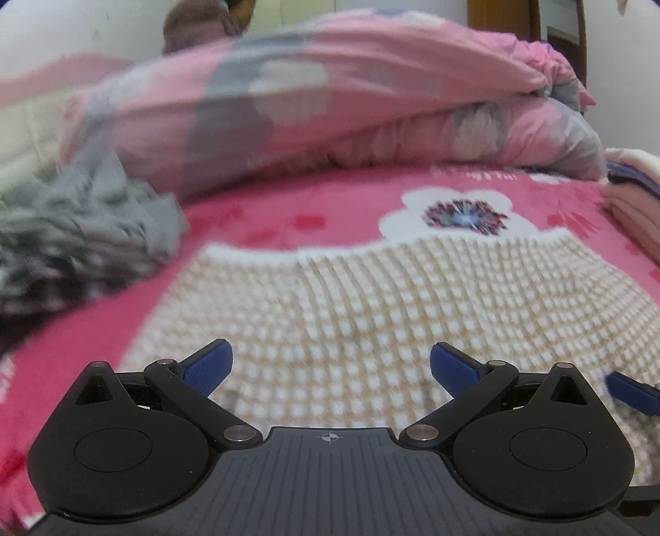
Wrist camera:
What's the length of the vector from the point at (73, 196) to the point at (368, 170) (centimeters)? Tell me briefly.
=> Going straight from the point at (73, 196) to the point at (368, 170) covers 52.9 cm.
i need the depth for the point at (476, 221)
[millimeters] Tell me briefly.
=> The camera is separated from the point at (476, 221) by 413 mm.
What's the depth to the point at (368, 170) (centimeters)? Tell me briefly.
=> The distance between the lens and the point at (368, 170) is 58.9 cm.
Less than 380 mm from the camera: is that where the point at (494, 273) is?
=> Yes.
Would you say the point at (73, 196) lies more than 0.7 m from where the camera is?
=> No.
